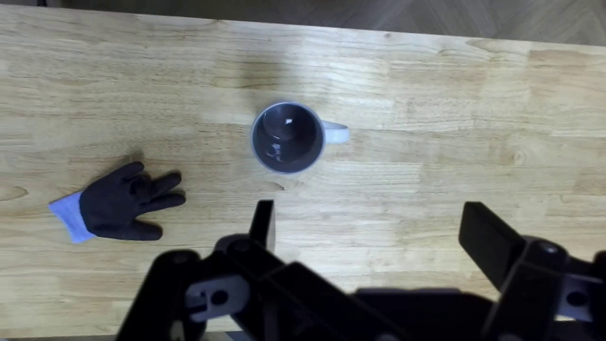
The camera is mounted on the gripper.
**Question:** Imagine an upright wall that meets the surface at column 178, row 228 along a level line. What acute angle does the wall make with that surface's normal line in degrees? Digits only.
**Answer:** 0

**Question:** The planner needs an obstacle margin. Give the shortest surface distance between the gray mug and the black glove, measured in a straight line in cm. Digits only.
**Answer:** 13.5

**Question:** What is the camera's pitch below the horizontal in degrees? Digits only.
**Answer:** 70

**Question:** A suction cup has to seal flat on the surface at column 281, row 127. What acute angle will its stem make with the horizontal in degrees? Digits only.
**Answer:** 88

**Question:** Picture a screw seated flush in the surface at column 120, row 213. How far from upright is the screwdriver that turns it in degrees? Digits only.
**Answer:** 6

